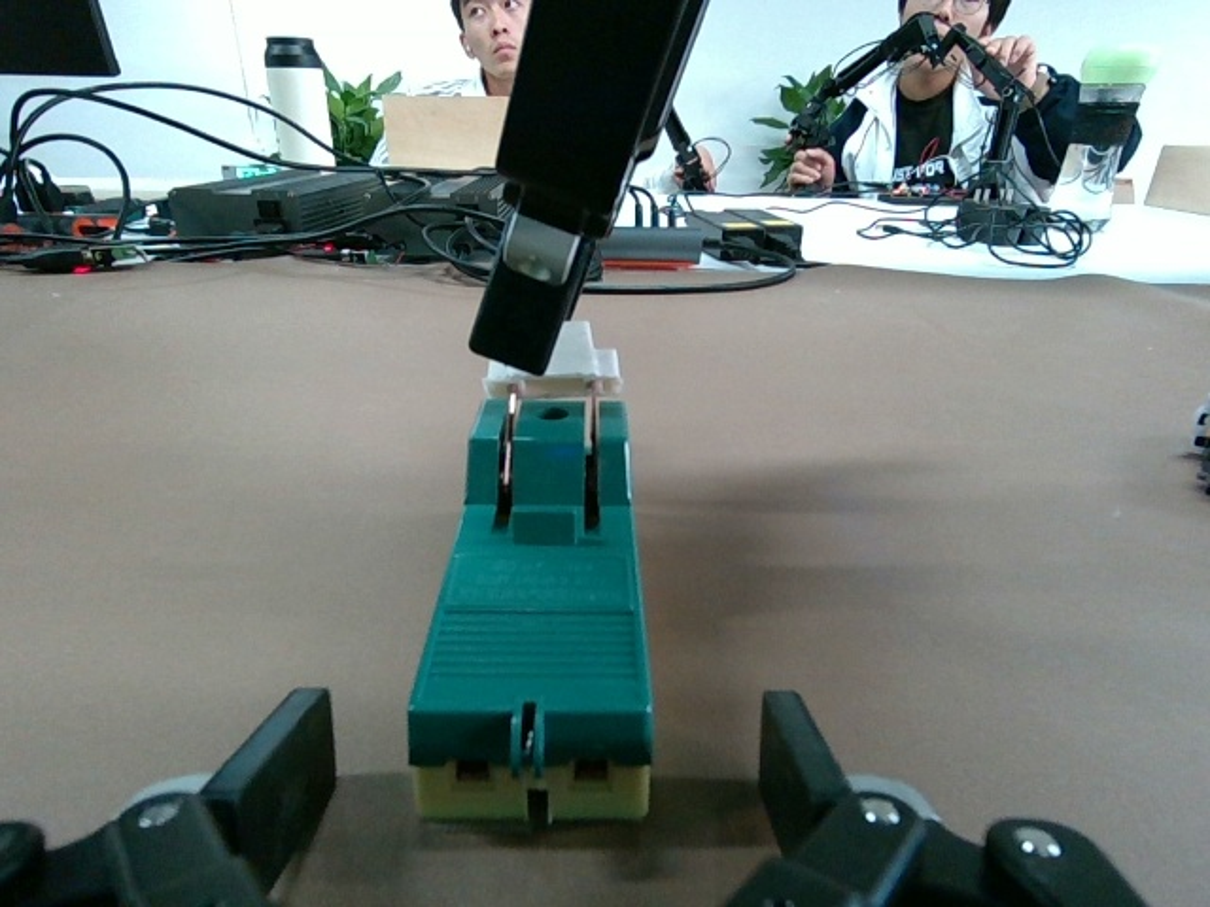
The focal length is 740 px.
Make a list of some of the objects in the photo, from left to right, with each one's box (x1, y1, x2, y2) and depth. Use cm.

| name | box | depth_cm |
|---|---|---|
| white tumbler | [265, 36, 335, 166] | 91.9 |
| clear water bottle | [1047, 47, 1155, 231] | 86.6 |

